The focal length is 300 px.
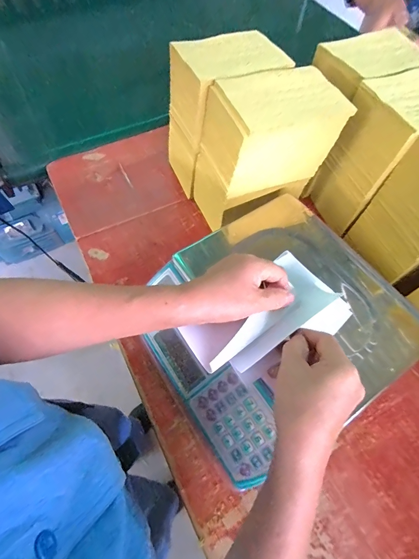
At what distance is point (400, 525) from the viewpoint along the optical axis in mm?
373

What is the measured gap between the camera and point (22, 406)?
0.740 feet

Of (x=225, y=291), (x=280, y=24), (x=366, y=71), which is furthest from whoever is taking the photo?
(x=280, y=24)

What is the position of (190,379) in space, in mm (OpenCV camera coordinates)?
(-25, 133, 402)

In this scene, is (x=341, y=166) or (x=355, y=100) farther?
(x=341, y=166)

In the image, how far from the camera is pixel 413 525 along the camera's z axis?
1.224ft

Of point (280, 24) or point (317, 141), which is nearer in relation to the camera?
point (317, 141)

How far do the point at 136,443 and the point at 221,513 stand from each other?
2.912ft

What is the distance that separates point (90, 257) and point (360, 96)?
500 mm

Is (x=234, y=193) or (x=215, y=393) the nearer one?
(x=215, y=393)

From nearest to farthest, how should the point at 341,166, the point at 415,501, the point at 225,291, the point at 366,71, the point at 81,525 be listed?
the point at 81,525, the point at 225,291, the point at 415,501, the point at 366,71, the point at 341,166

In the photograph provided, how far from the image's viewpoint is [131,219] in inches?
23.30

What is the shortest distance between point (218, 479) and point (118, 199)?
51.9 centimetres

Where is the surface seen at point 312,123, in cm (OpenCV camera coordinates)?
(14.0, -21.1, 41.0)

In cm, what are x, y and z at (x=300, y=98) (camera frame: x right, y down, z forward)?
(12.8, -25.4, 42.5)

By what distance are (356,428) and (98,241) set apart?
0.52m

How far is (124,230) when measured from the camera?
579mm

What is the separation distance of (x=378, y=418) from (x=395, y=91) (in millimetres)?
461

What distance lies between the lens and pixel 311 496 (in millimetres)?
242

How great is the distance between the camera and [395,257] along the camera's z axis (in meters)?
0.46

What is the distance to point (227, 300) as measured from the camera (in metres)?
0.30

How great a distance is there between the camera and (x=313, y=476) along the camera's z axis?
24.4 centimetres

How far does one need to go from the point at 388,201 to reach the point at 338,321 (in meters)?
0.21
